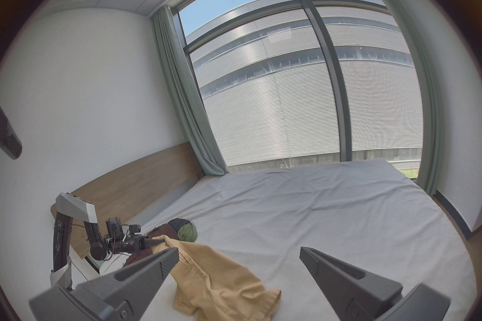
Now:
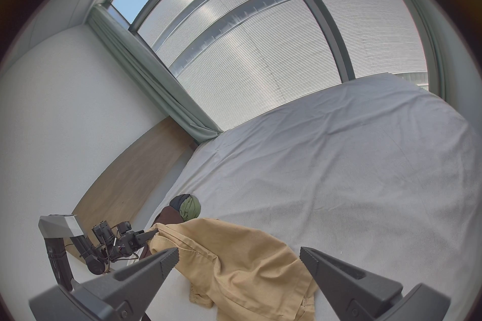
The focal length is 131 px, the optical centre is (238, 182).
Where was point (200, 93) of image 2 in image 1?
[222, 134]
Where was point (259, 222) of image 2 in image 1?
[243, 261]
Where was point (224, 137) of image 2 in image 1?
[229, 179]
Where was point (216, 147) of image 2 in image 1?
[221, 186]
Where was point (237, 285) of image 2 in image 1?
[224, 298]
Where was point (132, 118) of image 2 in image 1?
[157, 131]
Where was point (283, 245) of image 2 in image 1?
[258, 280]
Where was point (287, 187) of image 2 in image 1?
[270, 242]
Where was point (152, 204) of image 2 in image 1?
[147, 214]
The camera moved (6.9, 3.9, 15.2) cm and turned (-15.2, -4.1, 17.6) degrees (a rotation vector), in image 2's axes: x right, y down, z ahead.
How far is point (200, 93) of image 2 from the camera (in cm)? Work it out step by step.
Match in image 1: (222, 134)
Lens distortion: too large to triangulate
Depth ≈ 109.1 cm
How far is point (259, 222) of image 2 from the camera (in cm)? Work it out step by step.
Match in image 1: (243, 261)
Lens distortion: too large to triangulate
Depth ≈ 35.8 cm
